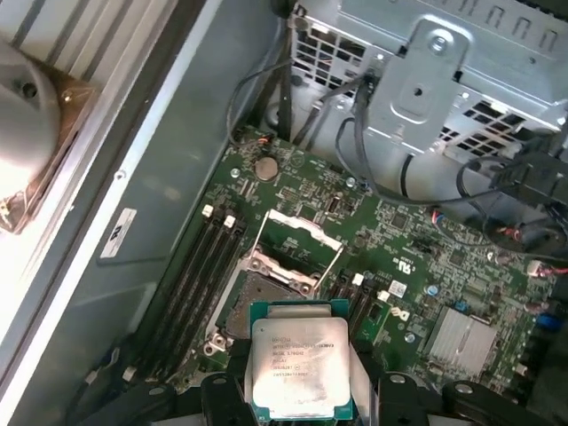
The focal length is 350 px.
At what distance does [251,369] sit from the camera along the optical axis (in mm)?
143

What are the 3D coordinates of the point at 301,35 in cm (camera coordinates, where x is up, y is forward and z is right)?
(13.4, 26.0, 1.4)

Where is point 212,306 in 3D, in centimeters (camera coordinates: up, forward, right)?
(-7.6, 30.0, -5.9)

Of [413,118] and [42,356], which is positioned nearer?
[42,356]

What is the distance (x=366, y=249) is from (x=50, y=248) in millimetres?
229

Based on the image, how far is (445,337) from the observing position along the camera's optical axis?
28.5cm

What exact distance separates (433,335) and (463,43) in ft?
0.73

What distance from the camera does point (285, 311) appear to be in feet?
0.54

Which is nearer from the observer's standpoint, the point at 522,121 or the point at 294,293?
the point at 522,121

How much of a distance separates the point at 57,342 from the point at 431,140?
0.823 feet

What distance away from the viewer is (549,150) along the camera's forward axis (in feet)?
0.75

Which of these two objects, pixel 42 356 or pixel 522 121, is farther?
pixel 522 121

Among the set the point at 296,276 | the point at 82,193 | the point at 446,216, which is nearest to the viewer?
the point at 82,193

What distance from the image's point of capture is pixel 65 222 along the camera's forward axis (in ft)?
0.51

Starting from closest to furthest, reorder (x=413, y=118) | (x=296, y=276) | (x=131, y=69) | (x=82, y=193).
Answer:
(x=82, y=193) → (x=413, y=118) → (x=296, y=276) → (x=131, y=69)

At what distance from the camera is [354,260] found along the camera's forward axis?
11.85 inches

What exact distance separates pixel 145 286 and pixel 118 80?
7.99 inches

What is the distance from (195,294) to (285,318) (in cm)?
16.2

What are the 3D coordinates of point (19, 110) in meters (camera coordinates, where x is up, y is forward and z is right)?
(0.088, 0.289, -0.218)

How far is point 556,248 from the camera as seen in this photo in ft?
0.95

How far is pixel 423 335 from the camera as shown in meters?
0.29

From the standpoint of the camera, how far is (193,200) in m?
0.30

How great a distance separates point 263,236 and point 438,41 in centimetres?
19.3
